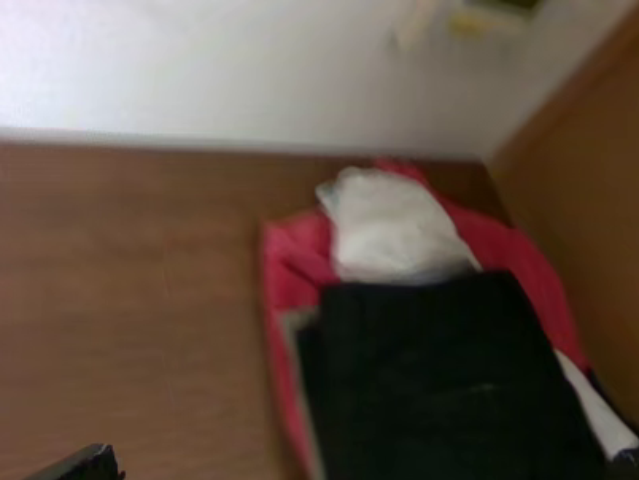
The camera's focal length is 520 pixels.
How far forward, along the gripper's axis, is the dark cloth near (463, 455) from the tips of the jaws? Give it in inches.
~8.6 inches

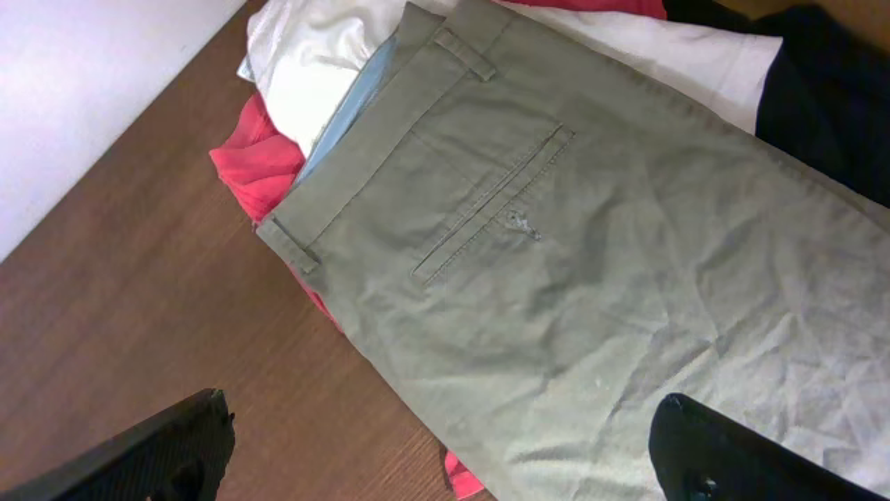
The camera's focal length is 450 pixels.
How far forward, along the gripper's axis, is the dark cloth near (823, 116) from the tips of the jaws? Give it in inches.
~8.1 inches

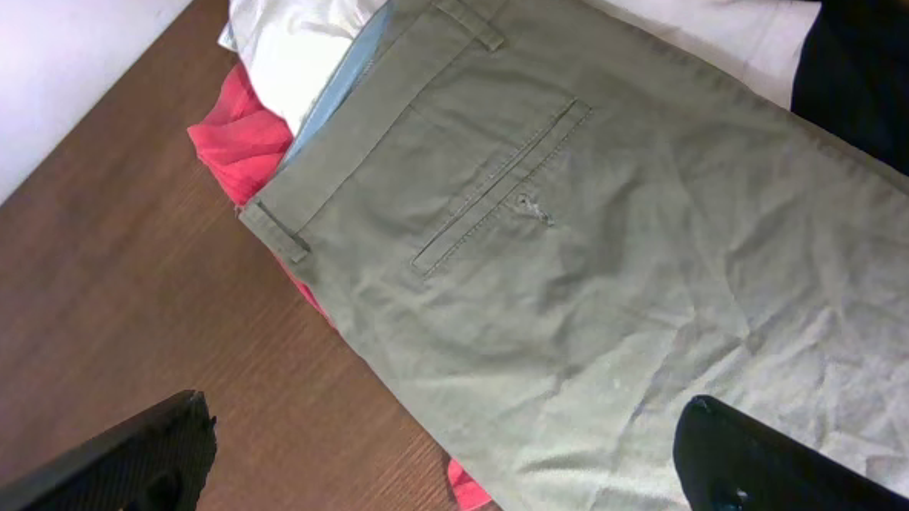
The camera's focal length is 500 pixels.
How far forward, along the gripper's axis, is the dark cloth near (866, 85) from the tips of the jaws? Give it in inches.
~8.2 inches

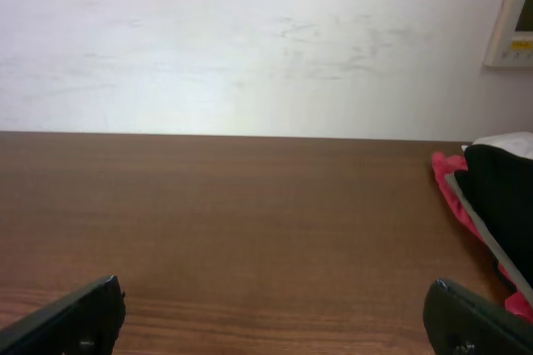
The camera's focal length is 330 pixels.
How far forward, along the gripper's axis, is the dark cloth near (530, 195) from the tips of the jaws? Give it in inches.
~10.2 inches

